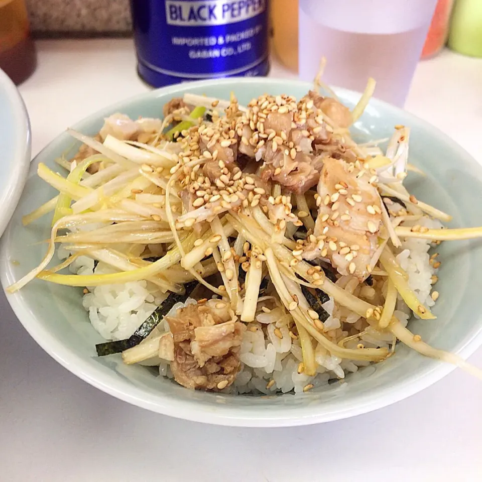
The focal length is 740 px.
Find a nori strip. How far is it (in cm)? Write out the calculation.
Position in the image: (145, 324)
Endpoints: (98, 355), (197, 284)
Apparent size = √((197 - 98)² + (355 - 284)²) = 122 px
Actual size ≈ 3.9 cm
Depth = focal length × actual size / apparent size = 740 × 3.9 / 122 = 23.7 cm
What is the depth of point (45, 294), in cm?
23.1
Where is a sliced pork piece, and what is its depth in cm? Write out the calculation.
Position in the image: (346, 219)
Endpoints: (343, 160), (347, 274)
Apparent size = √((347 - 343)² + (274 - 160)²) = 114 px
Actual size ≈ 3.4 cm
Depth = focal length × actual size / apparent size = 740 × 3.4 / 114 = 22.1 cm
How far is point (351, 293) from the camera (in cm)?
23.7
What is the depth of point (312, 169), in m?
0.235
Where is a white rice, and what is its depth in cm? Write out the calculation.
Position in the image: (255, 347)
Endpoints: (92, 323), (433, 302)
Apparent size = √((433 - 92)² + (323 - 302)²) = 342 px
Actual size ≈ 10.8 cm
Depth = focal length × actual size / apparent size = 740 × 10.8 / 342 = 23.4 cm
